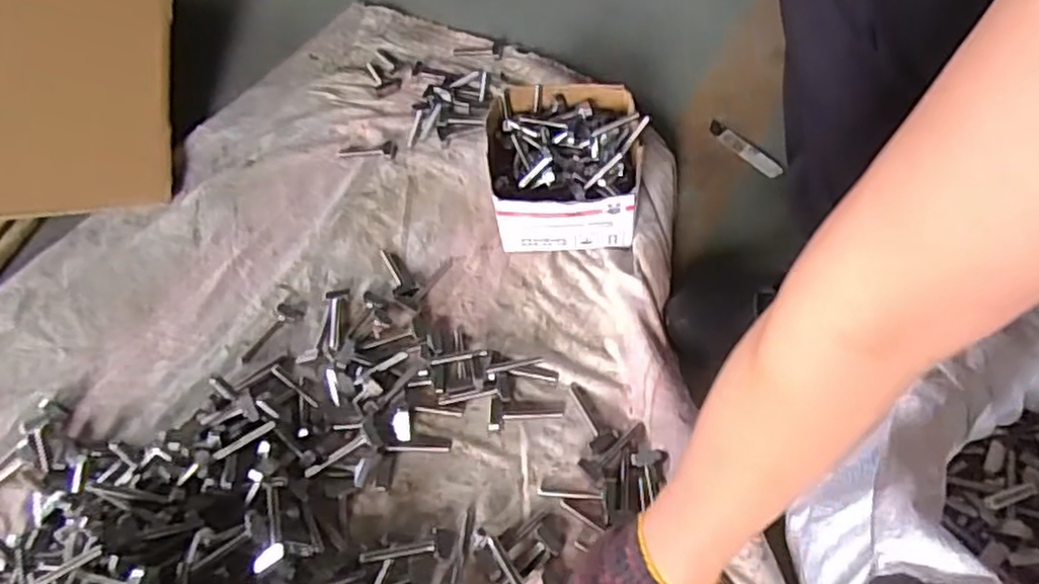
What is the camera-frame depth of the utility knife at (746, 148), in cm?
76.2
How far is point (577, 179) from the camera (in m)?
0.656
